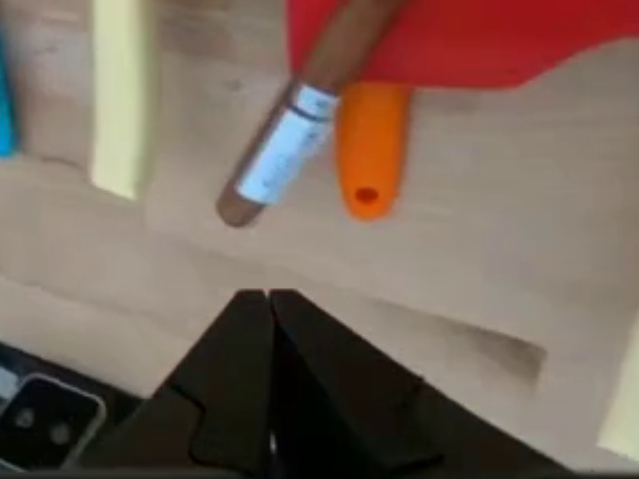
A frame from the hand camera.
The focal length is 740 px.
Input: closer one? the spot at pixel (x=140, y=399) / the spot at pixel (x=337, y=257)
Output: The spot at pixel (x=337, y=257)
Input: How far from the spot at pixel (x=95, y=250) is the spot at pixel (x=337, y=257)? A rough figure will do.
Output: About 96 millimetres
Input: Nearer to camera: the spot at pixel (x=177, y=347), or the spot at pixel (x=434, y=58)?
Output: The spot at pixel (x=434, y=58)
